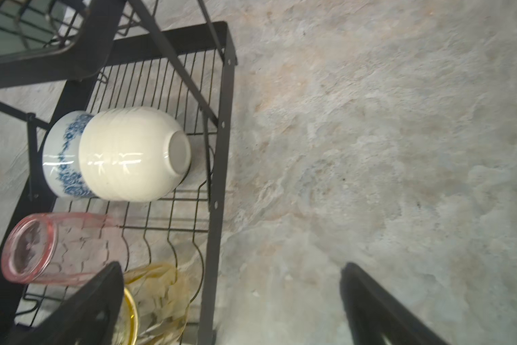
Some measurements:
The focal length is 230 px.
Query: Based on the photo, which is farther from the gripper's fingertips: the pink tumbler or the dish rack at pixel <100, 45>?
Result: The pink tumbler
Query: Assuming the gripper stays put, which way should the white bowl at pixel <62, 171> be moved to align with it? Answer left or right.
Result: Right
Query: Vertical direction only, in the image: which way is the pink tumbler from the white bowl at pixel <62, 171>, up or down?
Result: Down
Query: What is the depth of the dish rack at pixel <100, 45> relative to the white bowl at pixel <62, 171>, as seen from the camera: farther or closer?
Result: Closer
